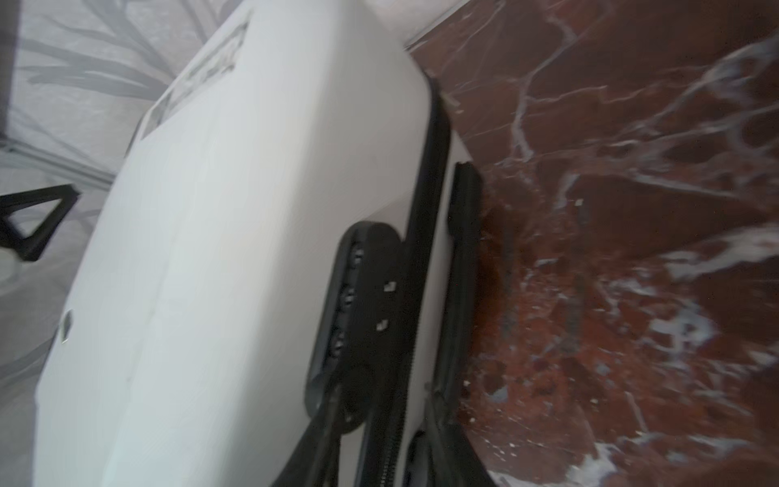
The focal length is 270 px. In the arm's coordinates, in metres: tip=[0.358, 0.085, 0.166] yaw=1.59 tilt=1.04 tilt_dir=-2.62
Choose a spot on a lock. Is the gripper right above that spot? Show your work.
Lock: at (362, 315)
Spot straight below the gripper: (466, 388)
Offset right in the picture ≈ -0.005 m
Offset up in the picture ≈ 0.027 m
Picture right, in the arm's axes = (cos(yaw), sin(yaw)) = (cos(1.59), sin(1.59)) = (-0.019, 1.000)
Picture up, in the arm's axes = (-sin(yaw), cos(yaw)) = (-1.000, -0.019)
Move = offset right * picture right + offset up * picture up = -0.005 * (-0.019, 1.000) + 0.027 * (-1.000, -0.019) = (-0.027, -0.006) m
Target = tip + move = (0.358, 0.085) + (-0.027, -0.006) = (0.331, 0.079) m
Distance to move = sqrt((-0.027)^2 + (-0.006)^2) = 0.028 m
Lined up (within 0.02 m)? 0.028 >= 0.02, so no
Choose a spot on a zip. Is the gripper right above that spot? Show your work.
Zip: at (420, 212)
Spot straight below the gripper: (466, 388)
Offset right in the picture ≈ 0.007 m (measured in the arm's xy plane; from this camera angle, the point appears left of the landing spot)
Offset up in the picture ≈ 0.078 m
Picture right, in the arm's axes = (cos(yaw), sin(yaw)) = (cos(1.59), sin(1.59)) = (-0.019, 1.000)
Picture up, in the arm's axes = (-sin(yaw), cos(yaw)) = (-1.000, -0.019)
Move = offset right * picture right + offset up * picture up = 0.007 * (-0.019, 1.000) + 0.078 * (-1.000, -0.019) = (-0.078, 0.006) m
Target = tip + move = (0.358, 0.085) + (-0.078, 0.006) = (0.280, 0.091) m
Distance to move = sqrt((-0.078)^2 + 0.006^2) = 0.078 m
Lined up (within 0.02 m)? 0.078 >= 0.02, so no
